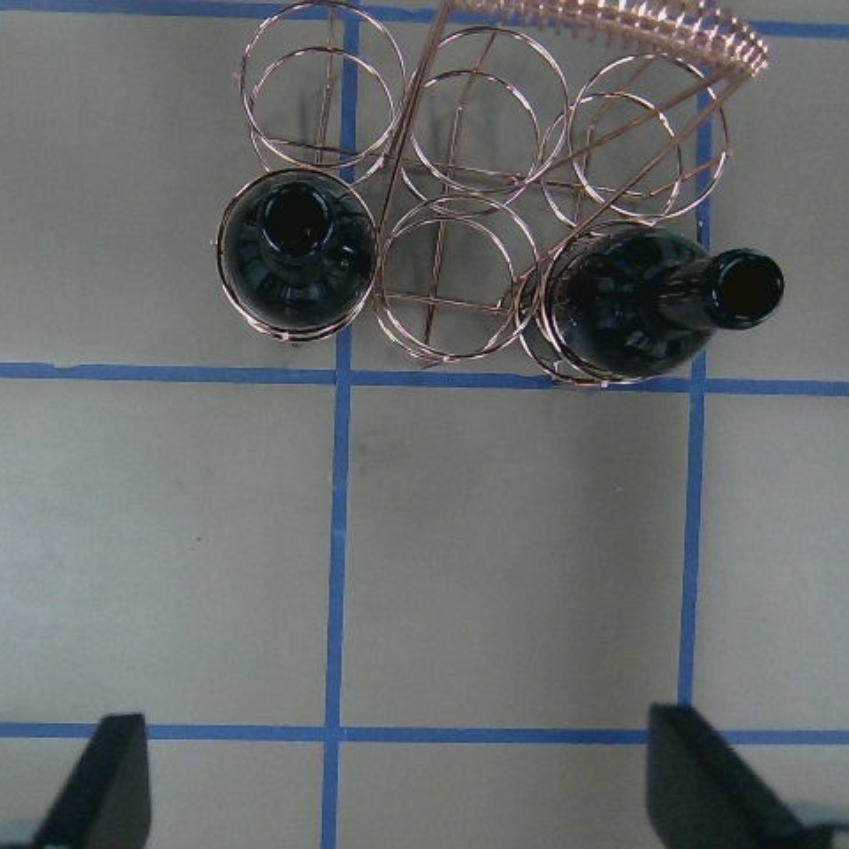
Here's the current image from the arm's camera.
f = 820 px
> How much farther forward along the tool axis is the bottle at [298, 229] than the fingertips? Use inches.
5.3 in
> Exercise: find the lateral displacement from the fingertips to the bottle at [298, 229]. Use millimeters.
left: 24 mm
